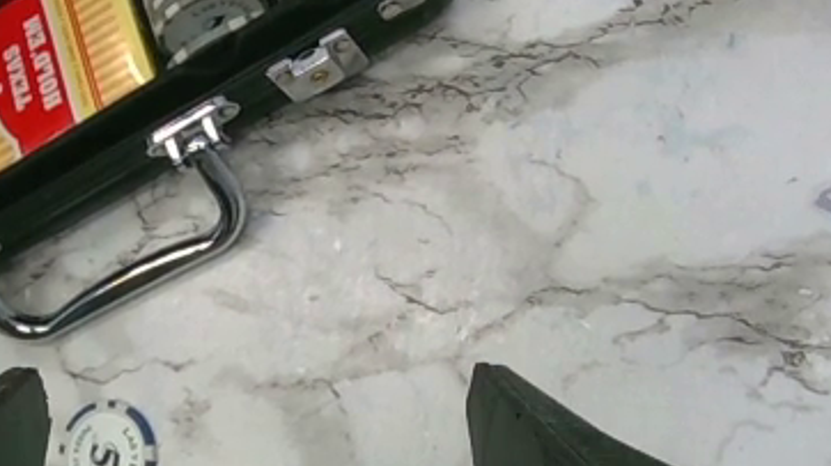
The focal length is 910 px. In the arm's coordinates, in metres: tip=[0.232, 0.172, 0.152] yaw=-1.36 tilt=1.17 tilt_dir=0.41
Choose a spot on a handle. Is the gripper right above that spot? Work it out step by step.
Handle: at (191, 141)
Spot straight below the gripper: (466, 439)
Gap right in the picture: about -0.076 m
Gap up in the picture: about 0.097 m
Picture right, in the arm's axes = (cos(yaw), sin(yaw)) = (cos(-1.36), sin(-1.36)) = (0.209, -0.978)
Picture up, in the arm's axes = (-sin(yaw), cos(yaw)) = (0.978, 0.209)
Move = gap right * picture right + gap up * picture up = -0.076 * (0.209, -0.978) + 0.097 * (0.978, 0.209) = (0.079, 0.095) m
Goal = tip + move = (0.232, 0.172) + (0.079, 0.095) = (0.311, 0.267) m
Distance to move = sqrt(0.079^2 + 0.095^2) = 0.124 m
Lined up (within 0.02 m)? 0.124 >= 0.02, so no
